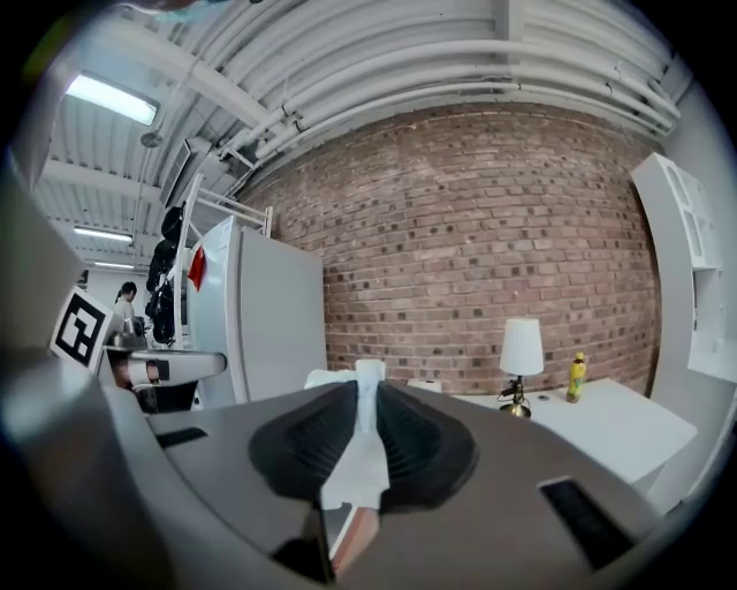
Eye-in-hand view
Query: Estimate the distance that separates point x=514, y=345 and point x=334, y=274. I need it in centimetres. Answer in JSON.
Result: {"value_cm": 93.7}
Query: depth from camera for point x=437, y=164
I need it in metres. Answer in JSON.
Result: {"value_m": 0.831}
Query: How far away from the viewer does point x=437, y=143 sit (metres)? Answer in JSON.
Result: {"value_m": 0.833}
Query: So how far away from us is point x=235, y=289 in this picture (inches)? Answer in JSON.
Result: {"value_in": 19.2}
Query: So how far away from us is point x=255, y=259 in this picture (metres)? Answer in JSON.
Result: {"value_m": 0.565}
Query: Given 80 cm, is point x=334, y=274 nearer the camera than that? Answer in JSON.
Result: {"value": false}
